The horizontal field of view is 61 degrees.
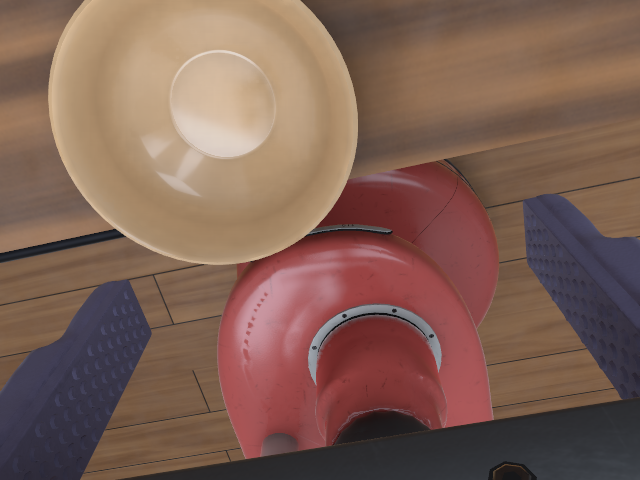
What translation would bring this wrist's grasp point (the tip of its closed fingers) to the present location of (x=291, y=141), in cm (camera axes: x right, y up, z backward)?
(-1.5, 5.6, -10.5)

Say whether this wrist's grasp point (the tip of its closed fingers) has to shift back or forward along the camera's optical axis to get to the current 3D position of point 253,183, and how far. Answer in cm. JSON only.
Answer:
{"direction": "forward", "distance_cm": 11.3}

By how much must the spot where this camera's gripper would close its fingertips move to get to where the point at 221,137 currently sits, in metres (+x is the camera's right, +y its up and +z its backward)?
(-0.050, 0.059, -0.110)

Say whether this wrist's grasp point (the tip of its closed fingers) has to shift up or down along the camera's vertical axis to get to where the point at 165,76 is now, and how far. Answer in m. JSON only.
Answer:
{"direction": "up", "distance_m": 0.084}

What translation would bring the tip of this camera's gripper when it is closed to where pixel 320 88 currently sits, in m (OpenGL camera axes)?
(-0.001, 0.076, -0.086)

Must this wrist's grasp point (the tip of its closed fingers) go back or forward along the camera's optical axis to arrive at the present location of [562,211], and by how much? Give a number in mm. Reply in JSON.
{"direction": "back", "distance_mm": 23}

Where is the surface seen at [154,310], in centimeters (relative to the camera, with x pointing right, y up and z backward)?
(-36.1, -15.4, -117.3)

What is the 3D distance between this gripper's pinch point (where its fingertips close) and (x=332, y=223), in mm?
739

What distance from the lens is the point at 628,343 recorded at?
0.306 ft

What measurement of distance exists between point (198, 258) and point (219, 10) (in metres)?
0.108

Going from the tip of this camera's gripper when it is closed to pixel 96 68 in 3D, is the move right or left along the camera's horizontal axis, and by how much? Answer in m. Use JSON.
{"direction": "left", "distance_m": 0.096}

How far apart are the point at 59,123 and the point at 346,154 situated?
11.7cm

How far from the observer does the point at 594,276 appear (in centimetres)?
10.5

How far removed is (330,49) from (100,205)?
0.118 meters

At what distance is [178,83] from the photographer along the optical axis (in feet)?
0.825

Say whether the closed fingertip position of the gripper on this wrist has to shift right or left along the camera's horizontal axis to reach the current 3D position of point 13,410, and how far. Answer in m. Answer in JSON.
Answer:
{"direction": "left", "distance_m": 0.063}

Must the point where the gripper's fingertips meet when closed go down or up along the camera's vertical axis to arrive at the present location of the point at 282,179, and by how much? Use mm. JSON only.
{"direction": "up", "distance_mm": 38}

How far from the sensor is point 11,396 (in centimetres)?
11.3

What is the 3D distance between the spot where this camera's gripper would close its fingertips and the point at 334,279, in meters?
0.479

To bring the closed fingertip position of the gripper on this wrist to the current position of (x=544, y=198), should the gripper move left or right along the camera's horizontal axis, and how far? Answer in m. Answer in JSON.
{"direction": "right", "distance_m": 0.056}
